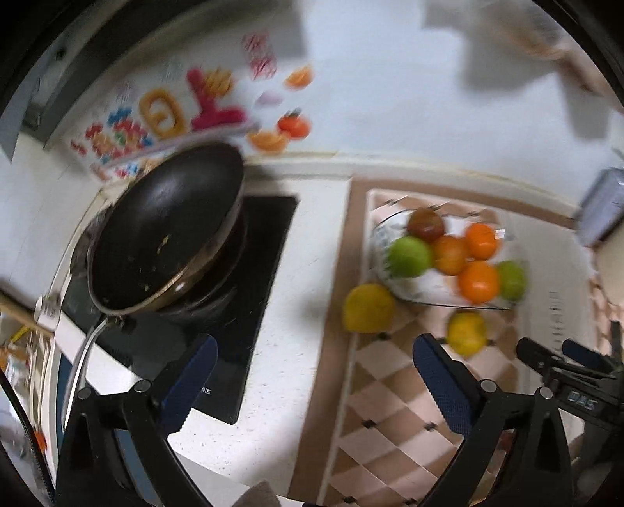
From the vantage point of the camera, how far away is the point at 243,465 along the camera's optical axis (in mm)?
232

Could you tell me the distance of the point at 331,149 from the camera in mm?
417

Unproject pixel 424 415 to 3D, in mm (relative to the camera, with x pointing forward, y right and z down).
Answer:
(239, 143, 195)

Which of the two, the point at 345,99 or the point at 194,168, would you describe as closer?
the point at 345,99

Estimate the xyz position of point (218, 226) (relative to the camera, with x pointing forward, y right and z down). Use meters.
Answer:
(0.243, -0.103, -0.041)

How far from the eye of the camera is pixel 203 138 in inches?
16.50

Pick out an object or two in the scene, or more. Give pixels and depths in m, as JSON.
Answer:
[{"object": "fruit plate", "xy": [413, 287], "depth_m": 0.318}, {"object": "frying pan", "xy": [164, 230], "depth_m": 0.371}]

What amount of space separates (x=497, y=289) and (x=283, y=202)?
38.8 centimetres

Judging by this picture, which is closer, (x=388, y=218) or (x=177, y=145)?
(x=388, y=218)

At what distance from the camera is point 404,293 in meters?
0.306

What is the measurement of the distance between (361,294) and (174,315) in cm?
30.9

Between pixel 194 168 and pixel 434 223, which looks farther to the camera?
pixel 194 168

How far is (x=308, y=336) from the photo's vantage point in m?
0.316

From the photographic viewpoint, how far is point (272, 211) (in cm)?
43.2

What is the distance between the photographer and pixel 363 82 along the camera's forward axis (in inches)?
11.10

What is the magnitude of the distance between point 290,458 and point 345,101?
1.732 ft

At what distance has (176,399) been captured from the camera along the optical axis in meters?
0.064

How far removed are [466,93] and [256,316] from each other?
1.560 ft
